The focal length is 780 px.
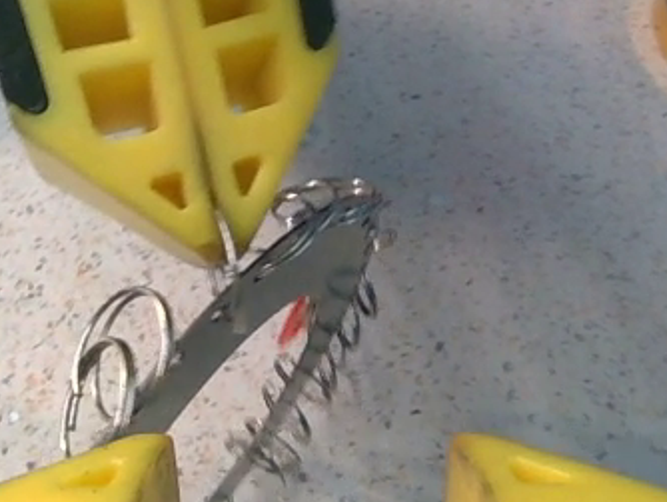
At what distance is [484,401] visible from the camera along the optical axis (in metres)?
0.299

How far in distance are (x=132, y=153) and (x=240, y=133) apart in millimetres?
17

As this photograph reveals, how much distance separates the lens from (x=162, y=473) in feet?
0.289

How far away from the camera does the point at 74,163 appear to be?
0.362 feet

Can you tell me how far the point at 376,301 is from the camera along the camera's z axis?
1.034 ft

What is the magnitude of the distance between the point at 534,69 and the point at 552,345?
6.40 inches

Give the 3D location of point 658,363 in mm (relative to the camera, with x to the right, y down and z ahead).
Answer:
(128, 44, 319)

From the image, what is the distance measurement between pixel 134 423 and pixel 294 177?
222 mm

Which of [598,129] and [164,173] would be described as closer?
[164,173]

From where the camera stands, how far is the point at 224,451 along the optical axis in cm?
27.5

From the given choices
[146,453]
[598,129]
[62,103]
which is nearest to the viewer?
[146,453]

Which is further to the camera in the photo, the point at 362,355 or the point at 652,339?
the point at 652,339

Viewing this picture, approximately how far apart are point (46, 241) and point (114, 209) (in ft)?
0.688

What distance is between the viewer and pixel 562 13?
1.442 ft

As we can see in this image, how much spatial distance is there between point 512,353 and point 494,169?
0.309ft

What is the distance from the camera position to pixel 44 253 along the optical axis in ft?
1.011

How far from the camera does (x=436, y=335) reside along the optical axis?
0.312 meters

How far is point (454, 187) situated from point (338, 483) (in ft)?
0.477

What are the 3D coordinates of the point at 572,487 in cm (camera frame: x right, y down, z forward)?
(2.3, 2.3, 7.9)

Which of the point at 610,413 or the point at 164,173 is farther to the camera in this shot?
the point at 610,413

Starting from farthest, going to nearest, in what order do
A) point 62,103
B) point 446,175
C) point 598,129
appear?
point 598,129
point 446,175
point 62,103

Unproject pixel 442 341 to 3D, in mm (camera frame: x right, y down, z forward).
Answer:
(42, 34, 311)

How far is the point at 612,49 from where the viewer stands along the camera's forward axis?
0.427m
